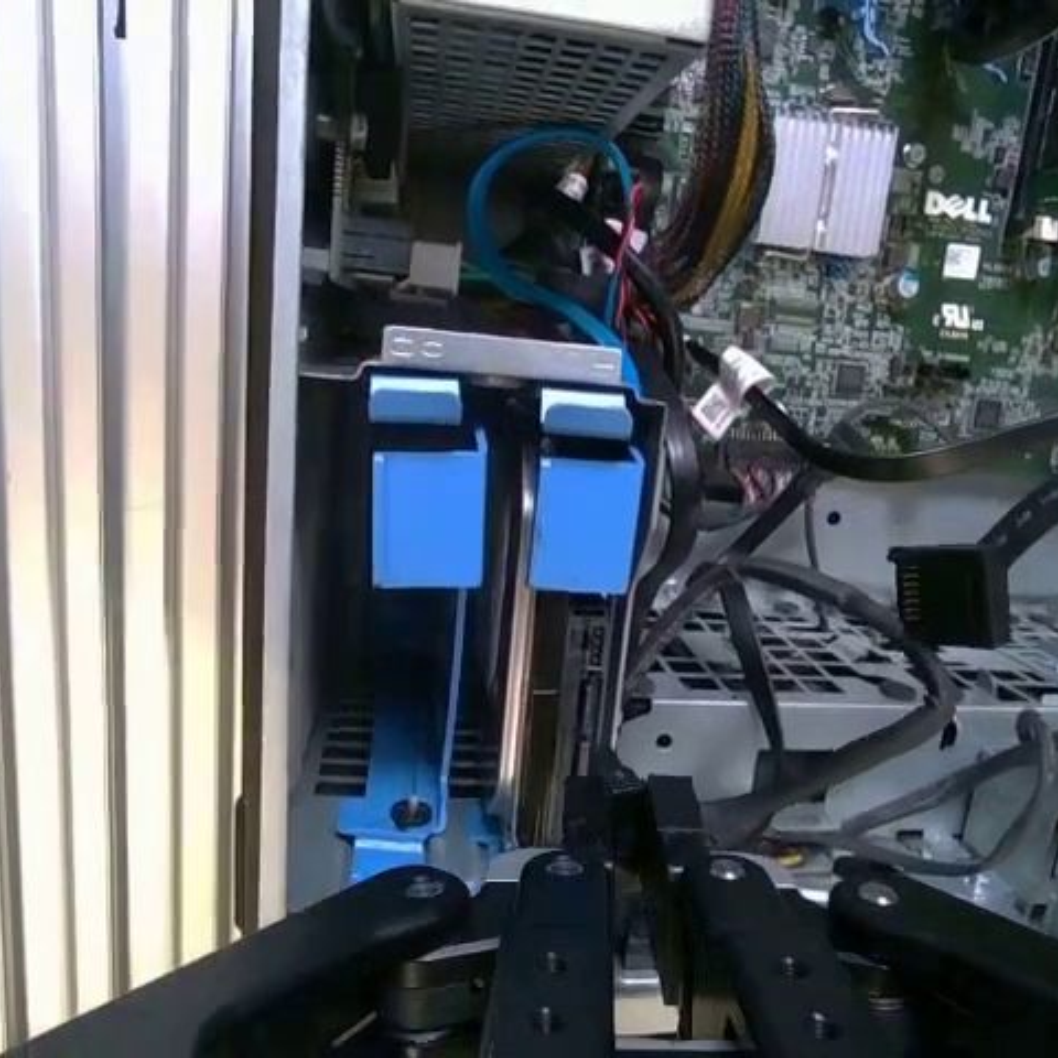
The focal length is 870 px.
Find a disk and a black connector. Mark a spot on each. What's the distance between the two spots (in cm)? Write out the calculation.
Disk: pixel (585, 492), depth ~ 16.6 cm
Black connector: pixel (942, 591), depth ~ 12.2 cm
Difference in the image plane ~ 5.1 cm
Depth difference = 16.6 - 12.2 = 4.4 cm
Total distance = sqrt(difference in the image plane**2 + depth difference**2) = sqrt(5.1**2 + 4.4**2) = 6.7 cm
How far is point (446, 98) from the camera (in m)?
0.187
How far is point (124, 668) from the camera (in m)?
0.318
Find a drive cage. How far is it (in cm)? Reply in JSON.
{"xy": [490, 344], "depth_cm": 15.7}
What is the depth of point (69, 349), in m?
0.290
